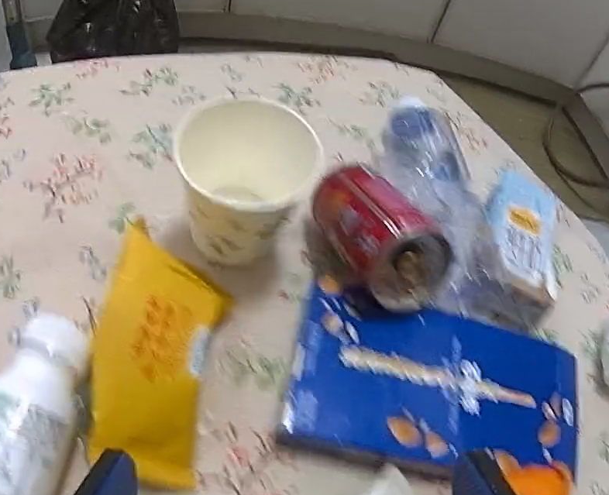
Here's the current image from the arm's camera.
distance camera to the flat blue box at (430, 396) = 22.9 cm
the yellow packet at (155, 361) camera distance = 19.2 cm
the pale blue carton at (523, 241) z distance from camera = 30.8 cm
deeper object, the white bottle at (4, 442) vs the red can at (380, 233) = The red can
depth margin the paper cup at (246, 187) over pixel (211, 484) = 5.1 cm
